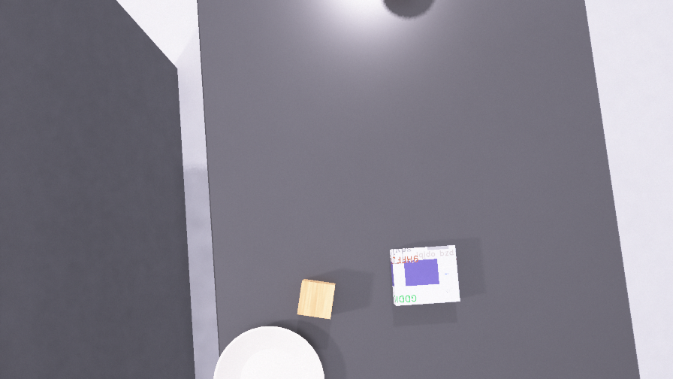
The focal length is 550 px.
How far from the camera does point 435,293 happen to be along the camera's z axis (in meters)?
0.70

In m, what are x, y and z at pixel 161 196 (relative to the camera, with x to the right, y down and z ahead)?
(-0.451, 0.018, 1.419)

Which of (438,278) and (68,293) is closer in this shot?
(438,278)

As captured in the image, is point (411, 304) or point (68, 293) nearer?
point (411, 304)

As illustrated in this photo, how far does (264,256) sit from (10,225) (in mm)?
355

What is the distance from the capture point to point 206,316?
1.60m

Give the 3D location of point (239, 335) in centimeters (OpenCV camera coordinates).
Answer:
(-12.3, 18.6, 70.1)

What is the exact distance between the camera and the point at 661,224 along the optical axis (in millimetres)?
1619

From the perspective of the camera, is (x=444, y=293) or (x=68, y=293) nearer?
(x=444, y=293)

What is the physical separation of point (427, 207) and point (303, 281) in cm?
19.4

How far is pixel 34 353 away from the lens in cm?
78.8

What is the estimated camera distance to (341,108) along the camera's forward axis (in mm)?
756

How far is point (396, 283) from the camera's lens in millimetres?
700

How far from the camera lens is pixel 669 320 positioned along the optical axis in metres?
1.59

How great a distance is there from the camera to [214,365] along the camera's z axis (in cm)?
158.5

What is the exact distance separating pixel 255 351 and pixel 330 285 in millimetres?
136

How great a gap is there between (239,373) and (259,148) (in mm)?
296

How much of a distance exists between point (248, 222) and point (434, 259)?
0.821ft

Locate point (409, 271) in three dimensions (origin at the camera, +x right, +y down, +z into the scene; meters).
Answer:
(0.093, 0.105, 0.702)

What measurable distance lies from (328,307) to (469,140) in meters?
0.29

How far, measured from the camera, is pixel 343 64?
0.76 metres
